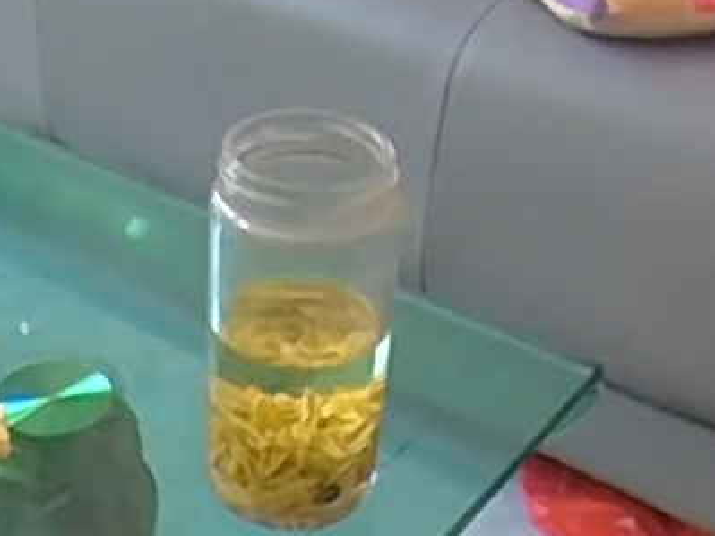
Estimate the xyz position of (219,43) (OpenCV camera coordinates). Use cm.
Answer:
(-11.1, -18.0, 106.4)

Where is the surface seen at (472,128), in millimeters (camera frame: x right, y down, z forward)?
(81, -99, 948)

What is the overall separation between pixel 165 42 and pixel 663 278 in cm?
44.8

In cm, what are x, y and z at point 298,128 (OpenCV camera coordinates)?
(-2.2, -5.2, 49.0)

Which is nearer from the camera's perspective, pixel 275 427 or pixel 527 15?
pixel 275 427

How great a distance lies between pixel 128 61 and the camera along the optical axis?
112.3 cm

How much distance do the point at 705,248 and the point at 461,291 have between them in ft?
0.610

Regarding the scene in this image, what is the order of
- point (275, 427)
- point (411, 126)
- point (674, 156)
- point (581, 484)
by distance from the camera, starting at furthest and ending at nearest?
point (581, 484)
point (411, 126)
point (674, 156)
point (275, 427)

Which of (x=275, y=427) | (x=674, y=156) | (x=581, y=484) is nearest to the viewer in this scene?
(x=275, y=427)

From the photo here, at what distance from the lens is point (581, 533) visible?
111.0 cm

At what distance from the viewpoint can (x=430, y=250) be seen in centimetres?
99.9

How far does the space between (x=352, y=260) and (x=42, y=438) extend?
0.543 ft

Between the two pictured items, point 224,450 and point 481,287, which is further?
point 481,287

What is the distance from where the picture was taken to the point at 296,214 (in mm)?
446

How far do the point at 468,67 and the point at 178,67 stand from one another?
0.283 meters

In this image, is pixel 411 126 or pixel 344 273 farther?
pixel 411 126

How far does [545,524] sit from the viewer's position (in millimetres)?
1117

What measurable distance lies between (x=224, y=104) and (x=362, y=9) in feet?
0.516

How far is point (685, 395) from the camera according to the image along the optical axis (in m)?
0.959

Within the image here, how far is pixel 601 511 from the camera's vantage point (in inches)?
43.55

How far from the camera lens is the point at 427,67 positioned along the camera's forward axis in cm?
95.4

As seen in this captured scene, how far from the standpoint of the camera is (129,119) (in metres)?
1.159

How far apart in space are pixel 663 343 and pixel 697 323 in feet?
0.105
